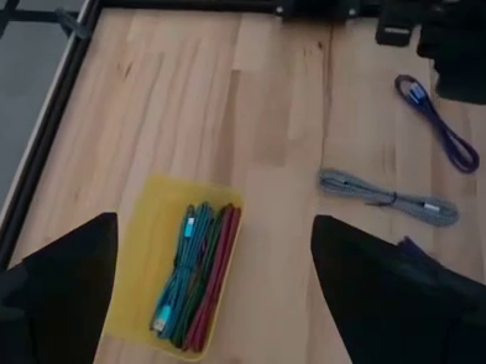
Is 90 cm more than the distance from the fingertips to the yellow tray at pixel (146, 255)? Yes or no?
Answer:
yes
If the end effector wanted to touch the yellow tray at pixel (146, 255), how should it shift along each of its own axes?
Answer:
left 6.2 cm; down 22.5 cm; forward 34.6 cm
